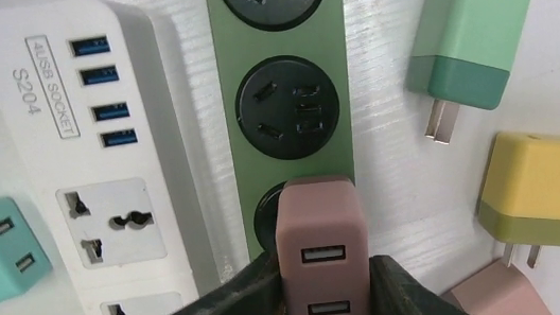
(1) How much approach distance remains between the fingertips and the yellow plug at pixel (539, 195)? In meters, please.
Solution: 0.031 meters
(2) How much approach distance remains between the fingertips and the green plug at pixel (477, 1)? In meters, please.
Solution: 0.051 meters
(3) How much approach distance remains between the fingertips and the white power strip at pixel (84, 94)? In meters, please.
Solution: 0.038 meters
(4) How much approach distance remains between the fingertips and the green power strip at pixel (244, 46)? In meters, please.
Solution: 0.050 meters
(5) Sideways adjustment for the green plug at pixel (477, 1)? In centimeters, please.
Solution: 4.8 centimeters right
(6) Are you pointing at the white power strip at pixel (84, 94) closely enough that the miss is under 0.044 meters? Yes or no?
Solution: No
